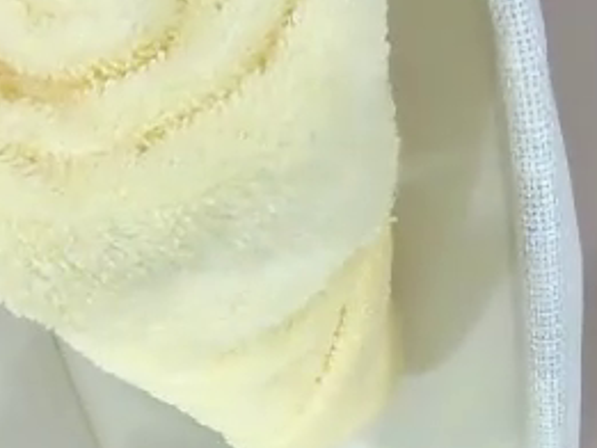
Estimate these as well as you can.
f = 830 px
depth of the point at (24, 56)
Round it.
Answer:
11 cm.
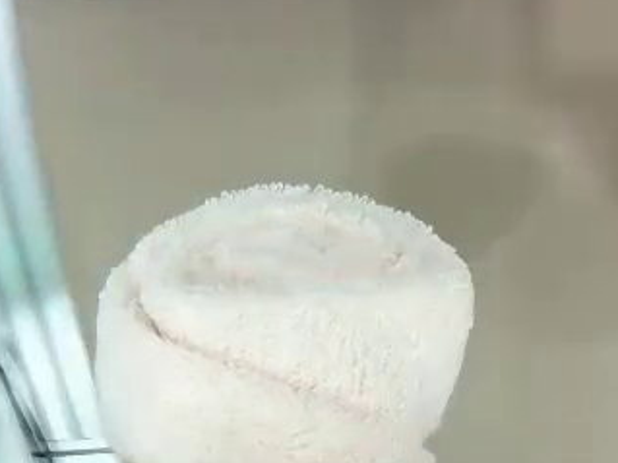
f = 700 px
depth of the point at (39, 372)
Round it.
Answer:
53 cm.
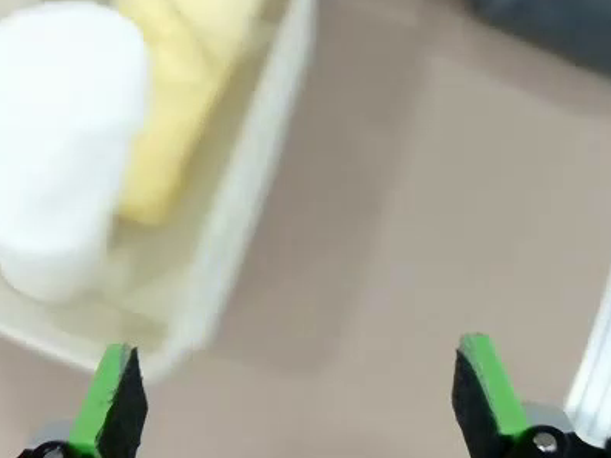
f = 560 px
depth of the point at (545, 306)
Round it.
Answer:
44 cm.
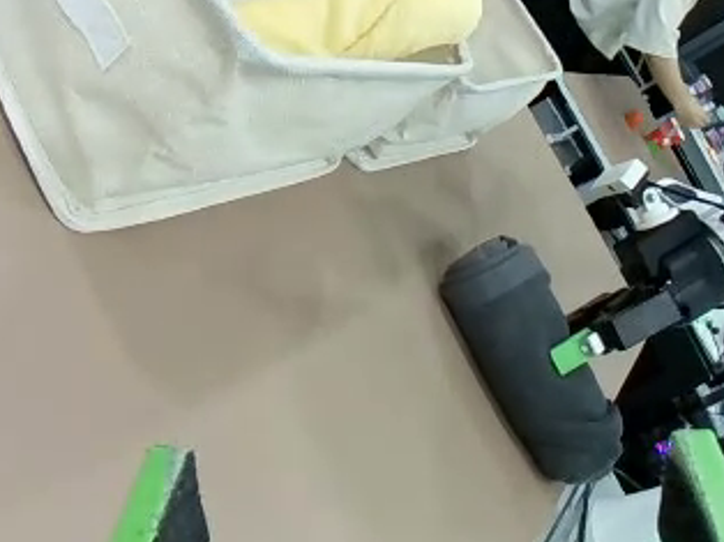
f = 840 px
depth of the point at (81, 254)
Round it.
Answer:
39 cm.
